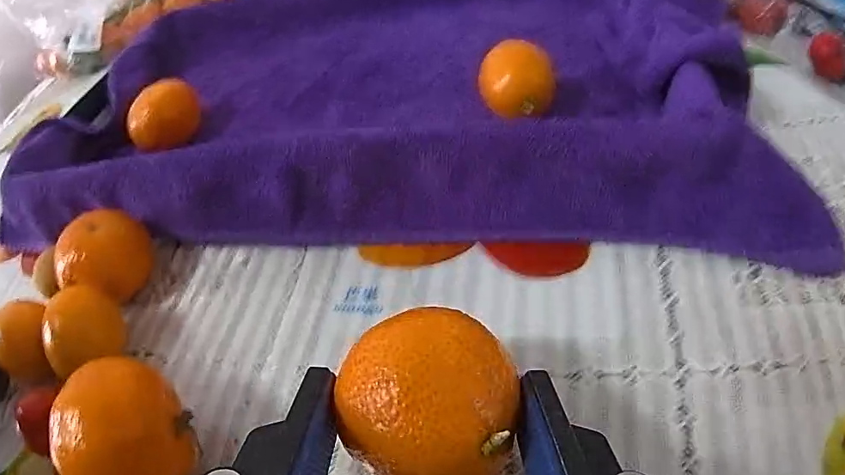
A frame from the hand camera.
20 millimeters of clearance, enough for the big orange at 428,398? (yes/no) No
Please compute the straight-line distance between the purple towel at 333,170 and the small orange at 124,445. Approx. 106 millimeters
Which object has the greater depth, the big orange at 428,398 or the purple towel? The purple towel
